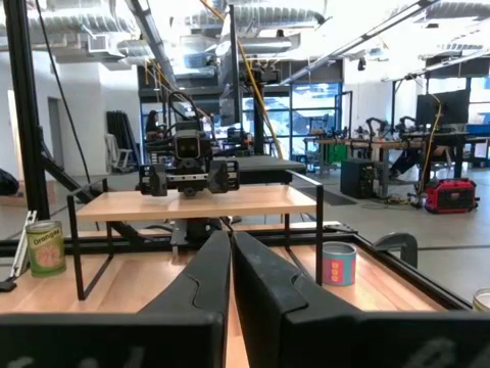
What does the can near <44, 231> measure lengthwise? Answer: approx. 0.110 meters
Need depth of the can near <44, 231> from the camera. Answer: approx. 0.642 meters
